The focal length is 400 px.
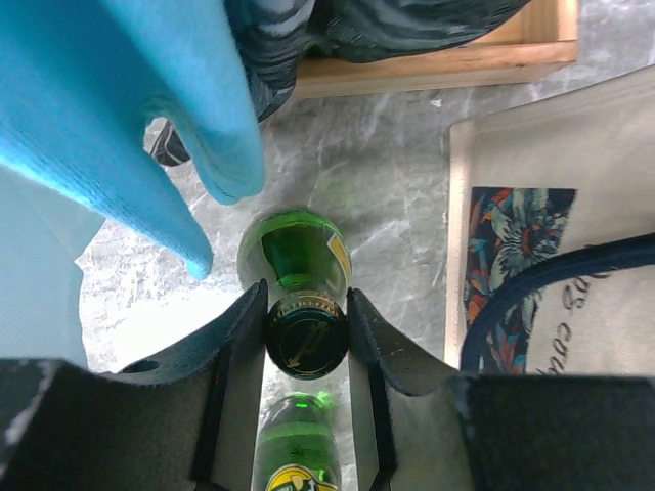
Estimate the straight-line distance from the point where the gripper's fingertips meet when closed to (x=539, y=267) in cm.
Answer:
11.6

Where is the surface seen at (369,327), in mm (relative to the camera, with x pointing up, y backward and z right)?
(-21, -105, 11)

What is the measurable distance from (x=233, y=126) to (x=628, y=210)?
17.6cm

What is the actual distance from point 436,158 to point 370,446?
35.4 centimetres

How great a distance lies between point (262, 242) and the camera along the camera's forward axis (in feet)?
0.689

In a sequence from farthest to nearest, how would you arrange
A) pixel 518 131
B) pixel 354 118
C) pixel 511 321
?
pixel 354 118, pixel 518 131, pixel 511 321

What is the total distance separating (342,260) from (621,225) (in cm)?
13.1

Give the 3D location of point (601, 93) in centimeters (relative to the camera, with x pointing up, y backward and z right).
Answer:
(7.3, -18.6, 13.0)

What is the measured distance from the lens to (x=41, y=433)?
3.1cm

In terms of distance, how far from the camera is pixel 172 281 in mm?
346

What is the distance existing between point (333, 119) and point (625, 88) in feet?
0.710

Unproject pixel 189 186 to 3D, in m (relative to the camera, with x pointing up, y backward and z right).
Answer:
(0.052, -0.338, -0.115)

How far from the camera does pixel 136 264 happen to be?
34.1 cm

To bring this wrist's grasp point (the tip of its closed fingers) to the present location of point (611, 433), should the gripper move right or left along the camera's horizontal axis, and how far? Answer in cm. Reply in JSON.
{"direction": "right", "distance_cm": 3.1}

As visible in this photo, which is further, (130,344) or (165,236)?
(130,344)

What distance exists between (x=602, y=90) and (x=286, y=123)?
228mm

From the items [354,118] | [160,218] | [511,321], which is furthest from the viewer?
[354,118]

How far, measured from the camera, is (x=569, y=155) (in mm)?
217

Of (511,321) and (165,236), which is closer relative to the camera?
(165,236)

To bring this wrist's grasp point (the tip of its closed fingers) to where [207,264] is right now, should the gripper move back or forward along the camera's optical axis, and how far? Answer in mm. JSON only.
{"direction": "back", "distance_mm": 19}

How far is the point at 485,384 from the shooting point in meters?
0.033

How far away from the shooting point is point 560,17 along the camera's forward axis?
0.988 ft

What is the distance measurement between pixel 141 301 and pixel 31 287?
10.26 inches

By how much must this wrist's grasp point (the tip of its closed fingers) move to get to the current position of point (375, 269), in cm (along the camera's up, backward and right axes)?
(-0.2, -21.4, 5.0)

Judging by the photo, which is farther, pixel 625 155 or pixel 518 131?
pixel 518 131

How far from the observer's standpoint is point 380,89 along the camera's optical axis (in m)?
0.332

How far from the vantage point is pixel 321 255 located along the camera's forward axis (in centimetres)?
19.7
